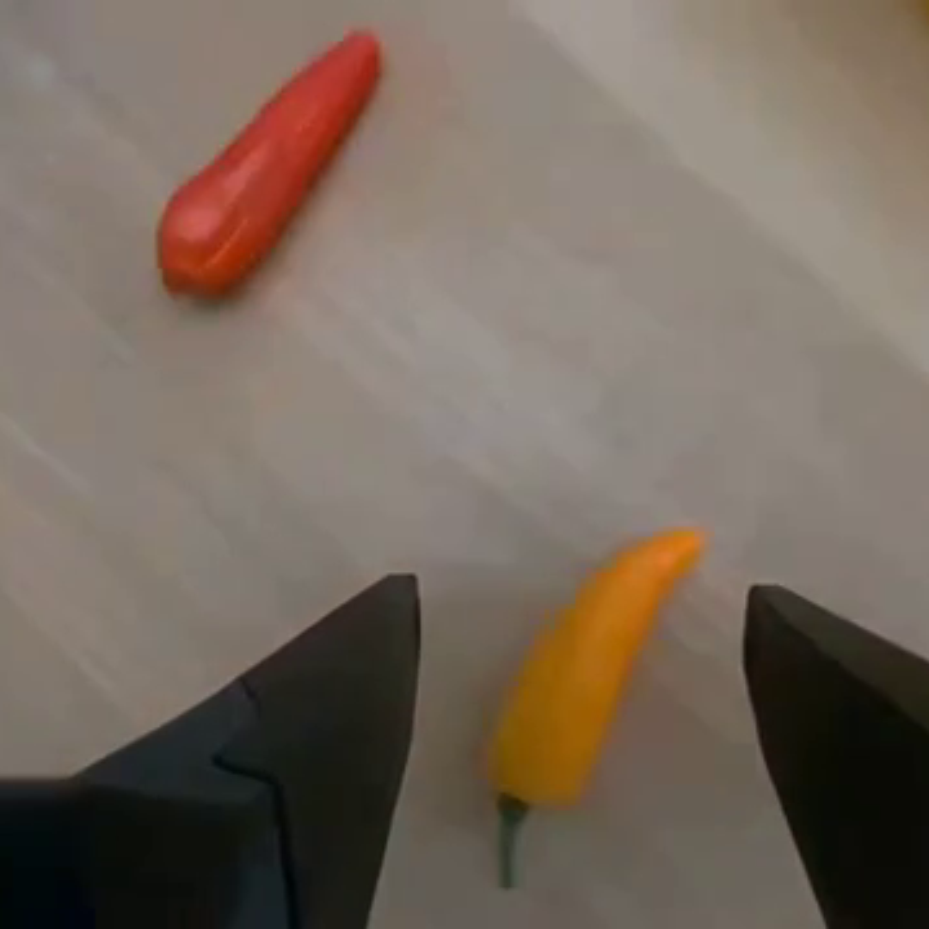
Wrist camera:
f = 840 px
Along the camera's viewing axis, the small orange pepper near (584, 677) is 13.1 centimeters out.
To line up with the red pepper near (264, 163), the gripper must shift left.
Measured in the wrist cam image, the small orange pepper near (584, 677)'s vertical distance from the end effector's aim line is 2.0 centimeters down.
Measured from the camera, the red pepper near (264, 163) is 14.1 centimeters away.
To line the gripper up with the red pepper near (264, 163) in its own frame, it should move 5.2 centimeters left and 5.5 centimeters up.
